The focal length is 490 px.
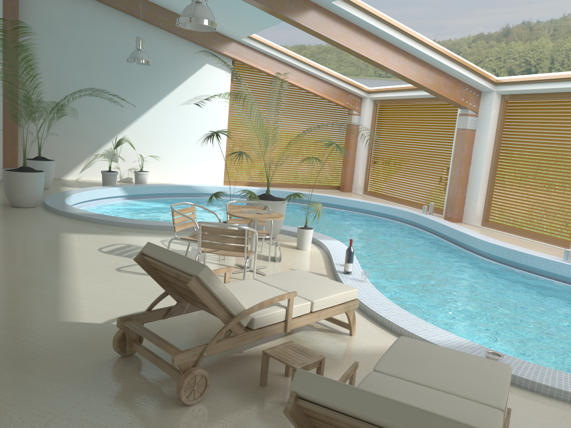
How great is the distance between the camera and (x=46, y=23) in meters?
12.1

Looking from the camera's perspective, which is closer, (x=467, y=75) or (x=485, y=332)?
(x=485, y=332)

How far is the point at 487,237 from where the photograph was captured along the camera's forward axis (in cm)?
964

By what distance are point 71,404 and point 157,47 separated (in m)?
12.0

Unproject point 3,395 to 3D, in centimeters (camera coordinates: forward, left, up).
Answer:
(298, 170, -110)

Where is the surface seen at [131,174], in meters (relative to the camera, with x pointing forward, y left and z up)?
(13.62, 4.23, 1.10)

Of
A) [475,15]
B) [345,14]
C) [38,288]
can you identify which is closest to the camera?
[38,288]

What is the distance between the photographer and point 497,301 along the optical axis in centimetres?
667

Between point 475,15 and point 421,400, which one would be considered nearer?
point 421,400

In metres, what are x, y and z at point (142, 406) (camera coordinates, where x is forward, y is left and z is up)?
(3.00, 0.87, -1.17)

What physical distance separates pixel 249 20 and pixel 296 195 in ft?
19.2

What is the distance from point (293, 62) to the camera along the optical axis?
14.3 metres

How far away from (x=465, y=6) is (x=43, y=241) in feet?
58.2

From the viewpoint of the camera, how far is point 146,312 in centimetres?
360

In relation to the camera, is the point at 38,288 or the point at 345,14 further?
the point at 345,14

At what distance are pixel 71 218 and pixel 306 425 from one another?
7.35m

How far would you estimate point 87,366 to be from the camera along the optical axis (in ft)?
11.2

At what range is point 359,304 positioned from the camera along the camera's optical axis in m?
5.10

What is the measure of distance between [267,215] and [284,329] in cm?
240

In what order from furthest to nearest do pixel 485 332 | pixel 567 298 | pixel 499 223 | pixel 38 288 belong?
1. pixel 499 223
2. pixel 567 298
3. pixel 485 332
4. pixel 38 288

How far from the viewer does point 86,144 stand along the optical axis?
13006mm

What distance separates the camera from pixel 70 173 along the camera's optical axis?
42.6ft

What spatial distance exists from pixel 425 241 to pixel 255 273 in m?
5.49
